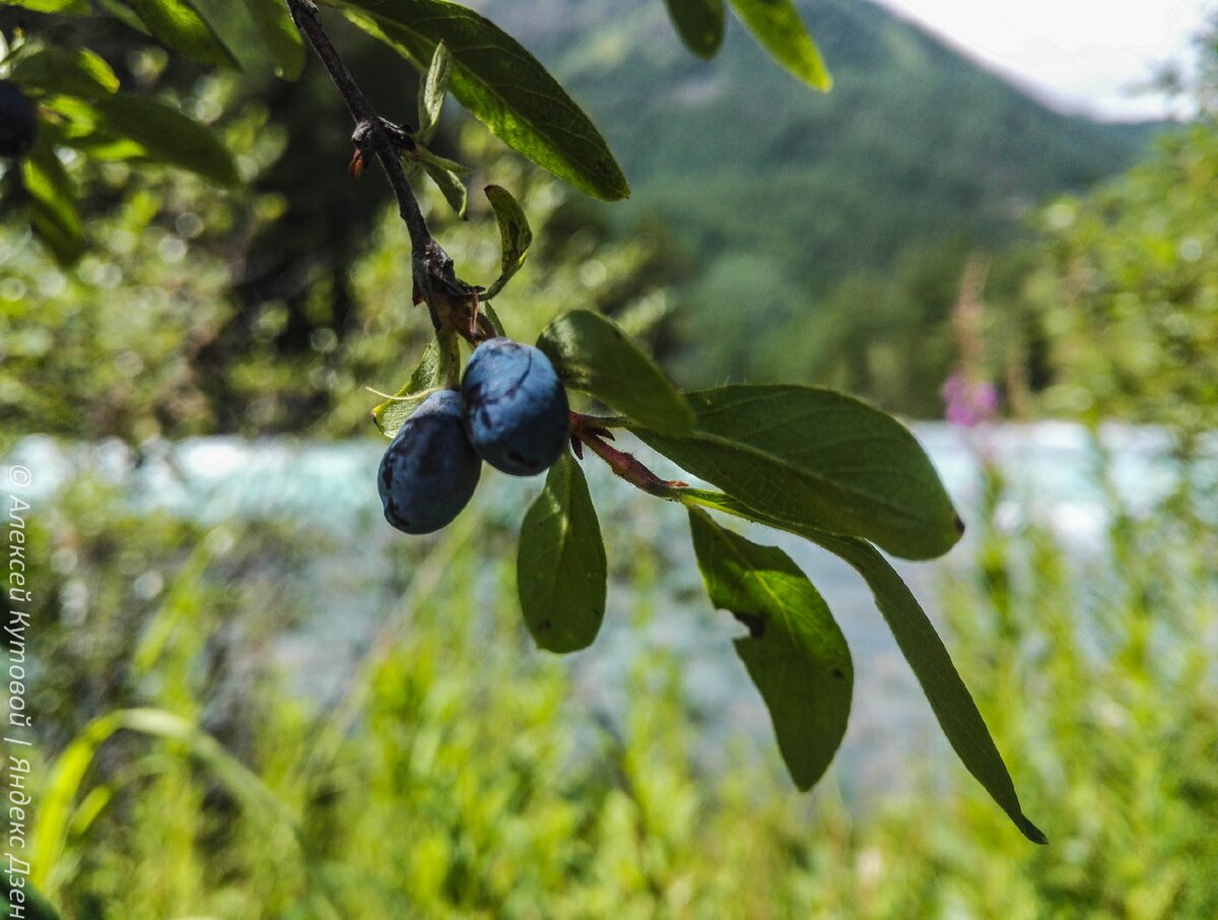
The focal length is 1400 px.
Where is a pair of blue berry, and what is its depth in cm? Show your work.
Position in the image: (474, 434)
Edge pixels: (386, 512), (552, 368)
Apparent span = sqrt((552 - 386)^2 + (512 - 368)^2) = 220 px
True span ≈ 1.8 cm
Distance = focal length * true span / apparent span = 1400 * 1.8 / 220 = 11.5 cm
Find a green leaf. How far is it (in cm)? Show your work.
Position in the image: (909, 646)
Edge pixels: (701, 488), (1045, 840)
Apparent span = sqrt((1045 - 701)^2 + (840 - 488)^2) = 492 px
True span ≈ 3.8 cm
Distance = focal length * true span / apparent span = 1400 * 3.8 / 492 = 10.8 cm
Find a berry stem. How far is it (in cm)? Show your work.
Position in the image: (621, 458)
Edge pixels: (571, 419), (678, 500)
Apparent span = sqrt((678 - 571)^2 + (500 - 419)^2) = 134 px
True span ≈ 1.2 cm
Distance = focal length * true span / apparent span = 1400 * 1.2 / 134 = 12.5 cm
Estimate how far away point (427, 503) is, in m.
0.123
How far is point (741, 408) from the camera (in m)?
0.109
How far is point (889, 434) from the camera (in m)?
0.103
